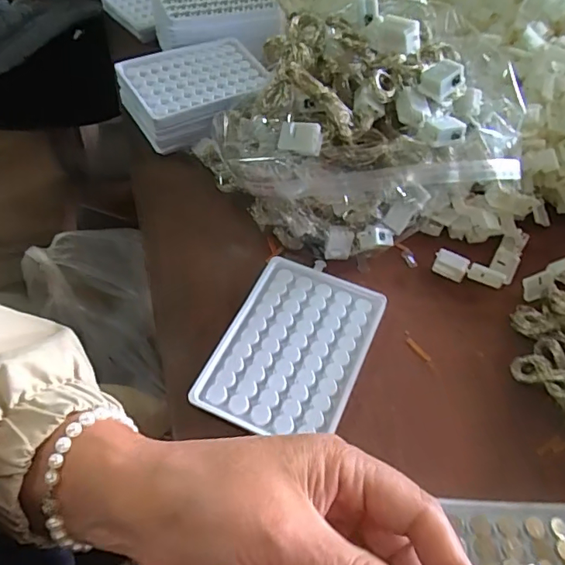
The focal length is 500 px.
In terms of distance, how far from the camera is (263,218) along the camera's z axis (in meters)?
0.41

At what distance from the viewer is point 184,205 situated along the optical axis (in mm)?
440

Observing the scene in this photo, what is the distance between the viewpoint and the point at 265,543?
0.623 ft

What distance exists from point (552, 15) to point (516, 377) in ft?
1.11

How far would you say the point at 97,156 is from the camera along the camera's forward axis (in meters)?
1.36

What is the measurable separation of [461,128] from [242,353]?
21.2cm

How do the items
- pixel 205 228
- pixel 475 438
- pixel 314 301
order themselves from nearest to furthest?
pixel 475 438 → pixel 314 301 → pixel 205 228

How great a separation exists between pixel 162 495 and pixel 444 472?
0.19 metres

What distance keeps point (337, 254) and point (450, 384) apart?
12.7 cm

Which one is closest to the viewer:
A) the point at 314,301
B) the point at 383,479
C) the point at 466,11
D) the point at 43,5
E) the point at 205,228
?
the point at 383,479

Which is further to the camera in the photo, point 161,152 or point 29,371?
point 161,152

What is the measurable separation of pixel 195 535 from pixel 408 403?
193mm

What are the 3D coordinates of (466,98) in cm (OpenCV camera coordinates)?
(13.3, -13.3, 35.4)

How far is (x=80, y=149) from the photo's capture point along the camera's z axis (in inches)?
52.78

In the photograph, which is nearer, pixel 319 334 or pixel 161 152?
pixel 319 334

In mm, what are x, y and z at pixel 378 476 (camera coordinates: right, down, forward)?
(41, 82, 215)

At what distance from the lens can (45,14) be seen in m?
0.77

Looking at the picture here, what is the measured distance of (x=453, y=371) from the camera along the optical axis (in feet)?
1.18

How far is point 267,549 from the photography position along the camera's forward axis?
0.623 ft

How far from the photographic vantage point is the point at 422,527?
0.21 meters

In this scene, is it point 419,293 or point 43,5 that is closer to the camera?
point 419,293

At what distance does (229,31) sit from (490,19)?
0.852 ft

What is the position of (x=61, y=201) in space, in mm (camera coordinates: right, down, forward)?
(-464, -170, 1070)
